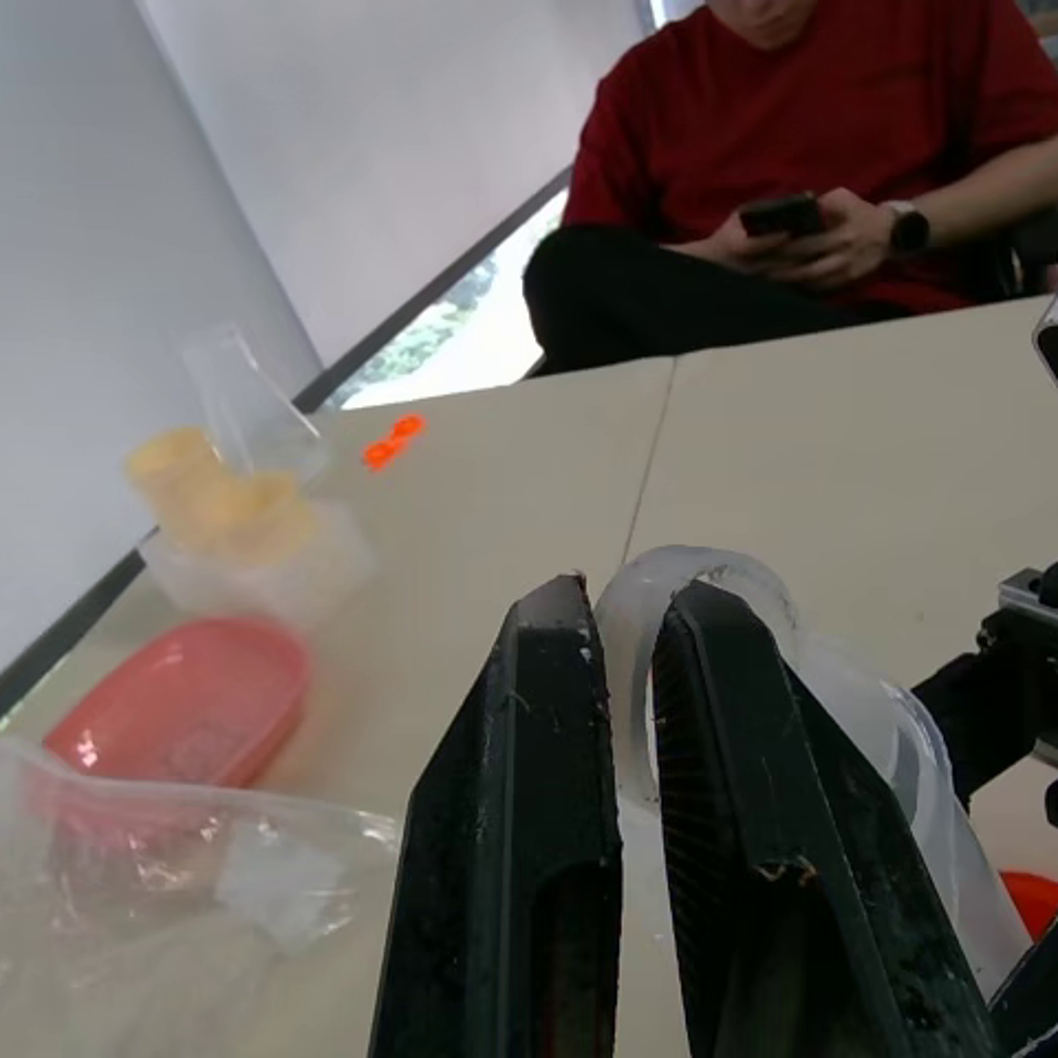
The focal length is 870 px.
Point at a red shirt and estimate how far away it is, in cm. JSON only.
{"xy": [814, 111], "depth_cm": 98.2}
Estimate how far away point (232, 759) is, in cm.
41.5
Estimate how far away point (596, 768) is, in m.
0.065
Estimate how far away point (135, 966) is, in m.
0.329
